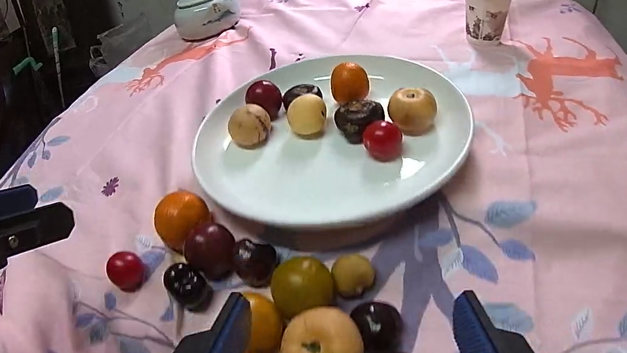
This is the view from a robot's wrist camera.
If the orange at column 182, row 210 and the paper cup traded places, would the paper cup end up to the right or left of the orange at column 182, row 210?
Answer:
Left.
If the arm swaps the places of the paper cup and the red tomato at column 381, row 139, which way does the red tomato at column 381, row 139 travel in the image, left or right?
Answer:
Right.
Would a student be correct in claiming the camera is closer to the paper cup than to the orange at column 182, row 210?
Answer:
No.
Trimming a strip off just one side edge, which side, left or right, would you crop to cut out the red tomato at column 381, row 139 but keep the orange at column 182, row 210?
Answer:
Right.
